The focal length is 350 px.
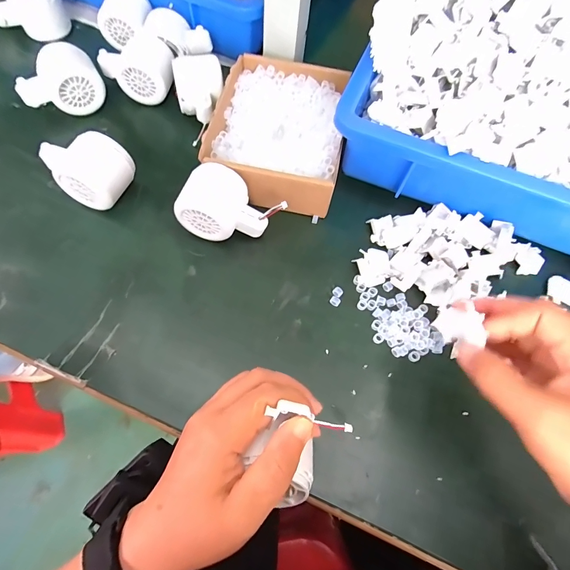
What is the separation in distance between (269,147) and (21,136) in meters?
0.291

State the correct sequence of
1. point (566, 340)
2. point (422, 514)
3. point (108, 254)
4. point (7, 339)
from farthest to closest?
point (108, 254) > point (7, 339) > point (422, 514) > point (566, 340)

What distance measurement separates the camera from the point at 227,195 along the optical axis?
328 mm

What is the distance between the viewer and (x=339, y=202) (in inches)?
15.01

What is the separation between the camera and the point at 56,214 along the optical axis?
36.6 centimetres

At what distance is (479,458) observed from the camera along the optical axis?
0.925ft

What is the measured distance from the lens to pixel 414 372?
311mm

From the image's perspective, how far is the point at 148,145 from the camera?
0.436 m

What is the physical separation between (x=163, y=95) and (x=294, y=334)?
12.84 inches

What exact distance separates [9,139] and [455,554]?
589mm

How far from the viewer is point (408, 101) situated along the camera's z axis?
0.351 m

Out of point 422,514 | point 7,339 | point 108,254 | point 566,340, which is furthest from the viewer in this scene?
point 108,254

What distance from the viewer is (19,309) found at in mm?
315

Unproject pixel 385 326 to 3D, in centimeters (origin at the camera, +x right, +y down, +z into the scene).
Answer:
(9.2, 3.8, 32.3)

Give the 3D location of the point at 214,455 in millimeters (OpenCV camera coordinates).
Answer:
(-40, 97, 199)

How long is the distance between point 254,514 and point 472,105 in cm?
37.4

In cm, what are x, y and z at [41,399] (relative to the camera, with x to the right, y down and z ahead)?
(-66.8, 31.4, 96.1)

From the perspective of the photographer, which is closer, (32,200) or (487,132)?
(487,132)

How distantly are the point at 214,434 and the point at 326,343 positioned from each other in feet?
0.465

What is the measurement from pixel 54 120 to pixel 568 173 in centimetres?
55.2

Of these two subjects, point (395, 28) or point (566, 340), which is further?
point (395, 28)

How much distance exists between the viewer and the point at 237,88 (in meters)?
0.394

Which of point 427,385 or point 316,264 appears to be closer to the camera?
point 427,385
